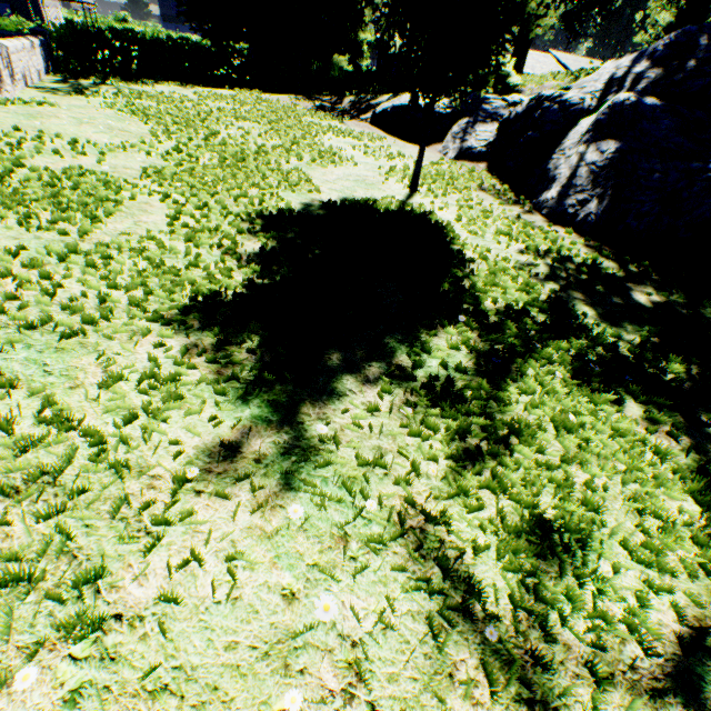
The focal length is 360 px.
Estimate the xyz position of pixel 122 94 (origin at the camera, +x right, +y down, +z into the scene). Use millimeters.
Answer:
(-6731, -7534, 10281)

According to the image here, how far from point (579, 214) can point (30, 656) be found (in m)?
7.38

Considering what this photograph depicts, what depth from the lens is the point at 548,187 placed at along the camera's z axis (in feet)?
22.0

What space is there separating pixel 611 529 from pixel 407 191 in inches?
236

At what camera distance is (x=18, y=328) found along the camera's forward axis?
223 cm

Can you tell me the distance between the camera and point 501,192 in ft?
23.0

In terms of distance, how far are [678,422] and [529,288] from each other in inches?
75.5

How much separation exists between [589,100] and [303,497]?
31.3 feet

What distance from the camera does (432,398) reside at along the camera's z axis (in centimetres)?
246

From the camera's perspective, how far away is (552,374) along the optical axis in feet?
9.35

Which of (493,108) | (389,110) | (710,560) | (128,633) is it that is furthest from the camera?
(389,110)

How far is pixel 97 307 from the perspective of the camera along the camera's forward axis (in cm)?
256

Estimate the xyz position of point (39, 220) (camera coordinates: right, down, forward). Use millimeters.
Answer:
(-3070, -1311, 3453)

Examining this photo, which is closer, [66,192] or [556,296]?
[556,296]

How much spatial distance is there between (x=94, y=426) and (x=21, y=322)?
1.15 metres

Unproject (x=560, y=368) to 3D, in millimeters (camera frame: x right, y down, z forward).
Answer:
(1613, 101, 2797)

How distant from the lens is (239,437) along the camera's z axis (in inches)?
78.1

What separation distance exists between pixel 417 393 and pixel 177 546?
1.64 meters

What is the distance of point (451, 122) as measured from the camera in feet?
33.8

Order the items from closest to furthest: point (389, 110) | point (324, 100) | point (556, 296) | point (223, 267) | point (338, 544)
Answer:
point (338, 544) → point (223, 267) → point (556, 296) → point (389, 110) → point (324, 100)

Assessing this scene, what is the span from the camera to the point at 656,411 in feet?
8.79

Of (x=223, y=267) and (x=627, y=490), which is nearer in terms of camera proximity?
(x=627, y=490)

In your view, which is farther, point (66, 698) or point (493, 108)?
point (493, 108)
